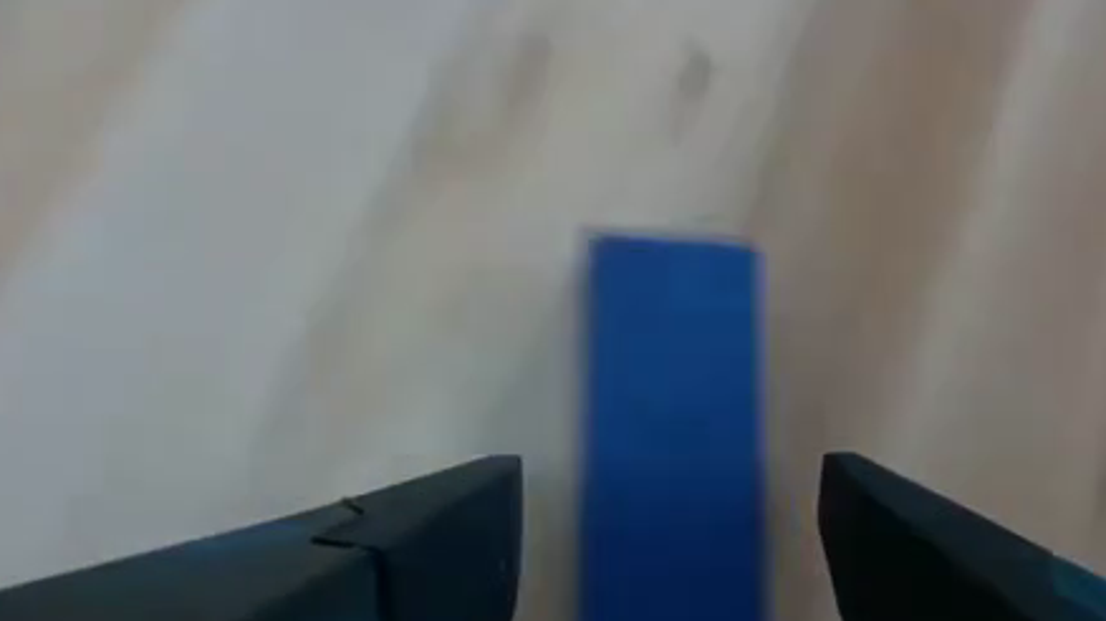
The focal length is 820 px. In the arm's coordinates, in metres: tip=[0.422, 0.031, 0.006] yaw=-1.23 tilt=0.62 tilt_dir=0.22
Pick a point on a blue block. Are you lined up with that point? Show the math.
Blue block: at (670, 549)
Where the gripper would land if lowered vertically: (668, 496)
Offset right in the image ~ 0.000 m
Offset up in the image ~ -0.007 m
Image right, in the arm's axes = (cos(yaw), sin(yaw)) = (cos(-1.23), sin(-1.23)) = (0.334, -0.942)
Image up, in the arm's axes = (-sin(yaw), cos(yaw)) = (0.942, 0.334)
Move = offset right * image right + offset up * image up = 0.000 * (0.334, -0.942) + (-0.007) * (0.942, 0.334) = (-0.007, -0.002) m
New position = tip + move = (0.422, 0.031) + (-0.007, -0.002) = (0.415, 0.029) m
Length of the move = sqrt((-0.007)**2 + (-0.002)**2) = 0.007 m
Lined up (within 0.02 m)? 0.007 < 0.02, so yes
